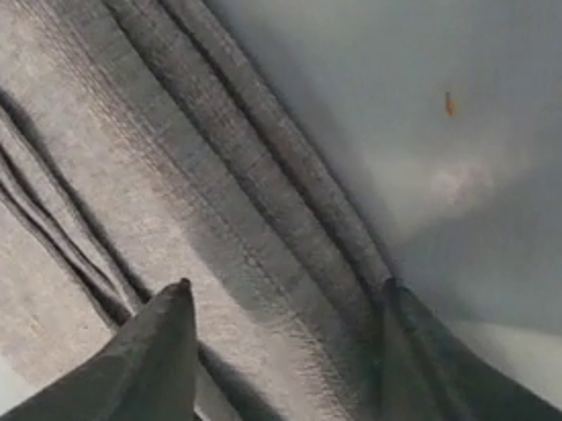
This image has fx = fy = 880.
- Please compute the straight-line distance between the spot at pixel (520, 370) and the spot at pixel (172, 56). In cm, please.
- 7.6 cm
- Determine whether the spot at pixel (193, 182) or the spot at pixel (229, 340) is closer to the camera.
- the spot at pixel (193, 182)
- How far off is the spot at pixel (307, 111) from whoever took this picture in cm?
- 13.8 cm
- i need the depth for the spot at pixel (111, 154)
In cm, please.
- 15.3 cm
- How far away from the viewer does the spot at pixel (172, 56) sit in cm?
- 14.1 cm
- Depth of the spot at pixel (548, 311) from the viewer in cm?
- 13.1 cm
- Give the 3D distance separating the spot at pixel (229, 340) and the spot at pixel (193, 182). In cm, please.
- 4.0 cm
